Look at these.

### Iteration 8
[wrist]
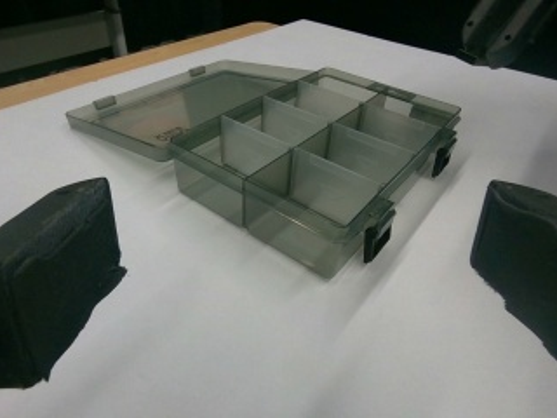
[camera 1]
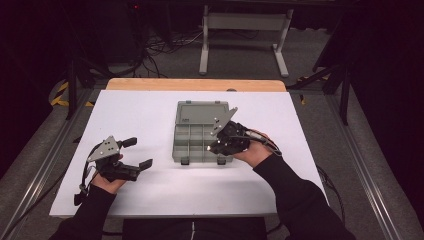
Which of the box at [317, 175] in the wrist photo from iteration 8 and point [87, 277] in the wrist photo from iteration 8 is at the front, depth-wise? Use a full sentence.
Between the box at [317, 175] in the wrist photo from iteration 8 and point [87, 277] in the wrist photo from iteration 8, the one closer to the camera is point [87, 277] in the wrist photo from iteration 8.
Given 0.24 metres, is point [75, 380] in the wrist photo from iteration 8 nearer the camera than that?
yep

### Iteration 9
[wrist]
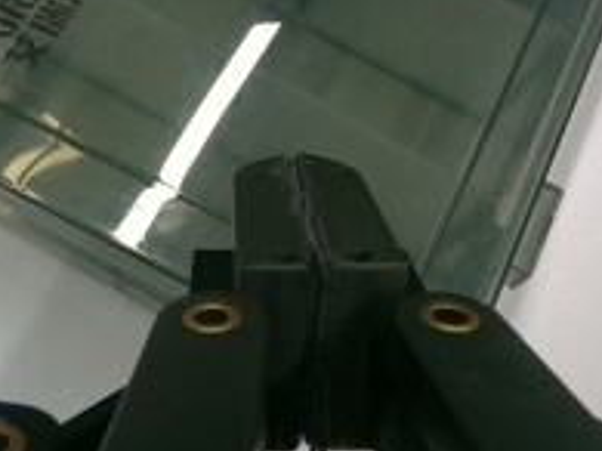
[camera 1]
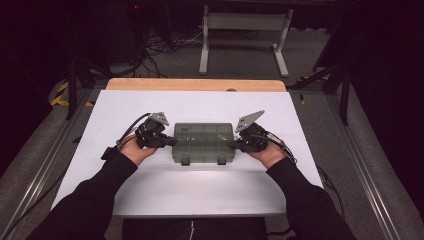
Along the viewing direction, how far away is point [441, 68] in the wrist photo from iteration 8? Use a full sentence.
Point [441, 68] in the wrist photo from iteration 8 lies at roughly 0.513 metres from the camera.
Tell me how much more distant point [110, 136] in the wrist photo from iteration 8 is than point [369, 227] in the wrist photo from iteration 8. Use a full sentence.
Along the optical axis, point [110, 136] in the wrist photo from iteration 8 lies beyond point [369, 227] in the wrist photo from iteration 8 by 0.095 metres.

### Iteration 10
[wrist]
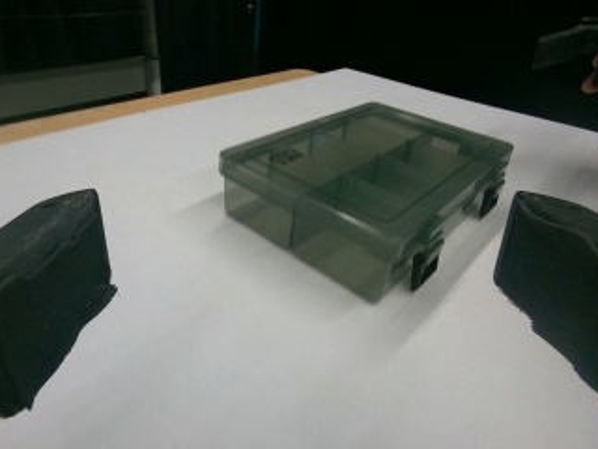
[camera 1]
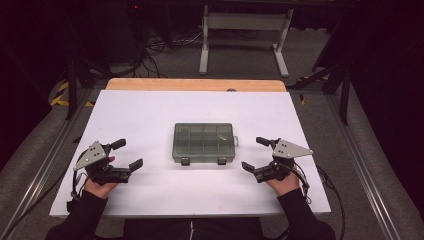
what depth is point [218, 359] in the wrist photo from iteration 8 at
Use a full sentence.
From the look of it, point [218, 359] in the wrist photo from iteration 8 is 0.173 metres from the camera.
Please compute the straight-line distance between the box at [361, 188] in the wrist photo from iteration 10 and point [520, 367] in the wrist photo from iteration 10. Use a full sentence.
In the real scene, the box at [361, 188] in the wrist photo from iteration 10 and point [520, 367] in the wrist photo from iteration 10 are separated by 0.126 metres, point to point.
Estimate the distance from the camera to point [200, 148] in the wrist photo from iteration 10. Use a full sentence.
The estimated depth of point [200, 148] in the wrist photo from iteration 10 from the camera is 0.379 metres.
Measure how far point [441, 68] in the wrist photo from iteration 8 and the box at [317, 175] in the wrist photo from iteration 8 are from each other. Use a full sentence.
A straight line from point [441, 68] in the wrist photo from iteration 8 to the box at [317, 175] in the wrist photo from iteration 8 would be 0.373 metres long.
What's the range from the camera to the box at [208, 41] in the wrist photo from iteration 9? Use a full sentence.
Along the camera's viewing axis, the box at [208, 41] in the wrist photo from iteration 9 is 0.146 metres out.
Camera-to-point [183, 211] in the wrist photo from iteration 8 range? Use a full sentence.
Measured from the camera, point [183, 211] in the wrist photo from iteration 8 is 0.252 metres away.
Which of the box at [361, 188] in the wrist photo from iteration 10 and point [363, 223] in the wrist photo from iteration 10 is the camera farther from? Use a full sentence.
Of the pair the box at [361, 188] in the wrist photo from iteration 10 and point [363, 223] in the wrist photo from iteration 10, the one farther out is the box at [361, 188] in the wrist photo from iteration 10.
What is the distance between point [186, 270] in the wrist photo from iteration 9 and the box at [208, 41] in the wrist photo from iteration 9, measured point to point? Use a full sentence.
Going straight from point [186, 270] in the wrist photo from iteration 9 to the box at [208, 41] in the wrist photo from iteration 9 covers 0.053 metres.
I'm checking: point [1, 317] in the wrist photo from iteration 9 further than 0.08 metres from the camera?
yep
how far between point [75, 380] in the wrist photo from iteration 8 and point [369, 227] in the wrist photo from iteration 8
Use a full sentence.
The direct distance between point [75, 380] in the wrist photo from iteration 8 and point [369, 227] in the wrist photo from iteration 8 works out to 0.159 metres.
